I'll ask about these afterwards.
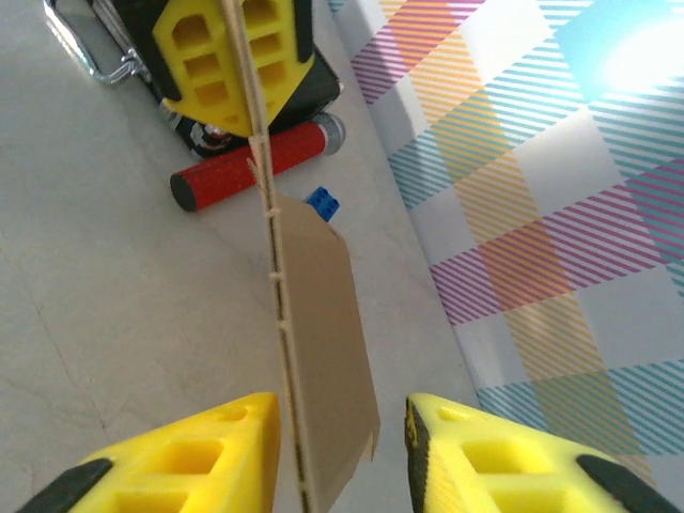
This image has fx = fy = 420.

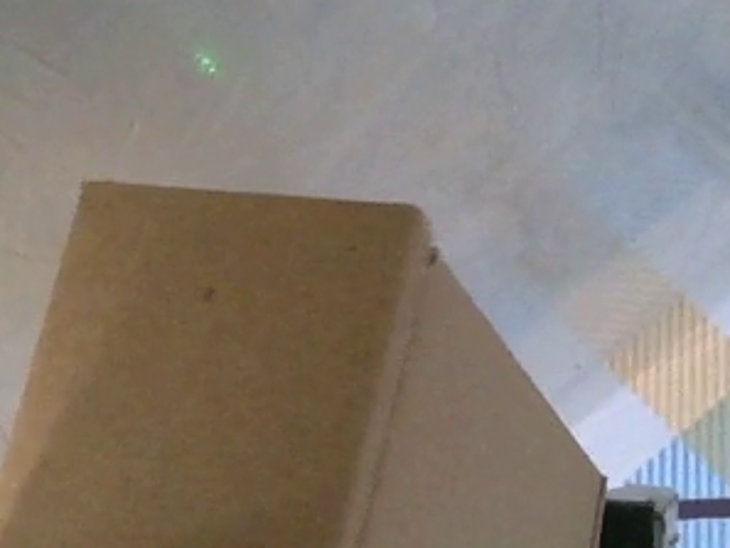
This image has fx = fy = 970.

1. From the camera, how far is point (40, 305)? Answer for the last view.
About 0.178 m.
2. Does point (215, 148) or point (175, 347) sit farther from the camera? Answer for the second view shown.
Point (215, 148).
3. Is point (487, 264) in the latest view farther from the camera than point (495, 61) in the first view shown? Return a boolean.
False
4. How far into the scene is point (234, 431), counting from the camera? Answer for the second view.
About 0.088 m.
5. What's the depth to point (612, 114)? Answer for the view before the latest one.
About 0.411 m.
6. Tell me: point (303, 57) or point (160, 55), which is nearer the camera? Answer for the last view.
Point (160, 55).
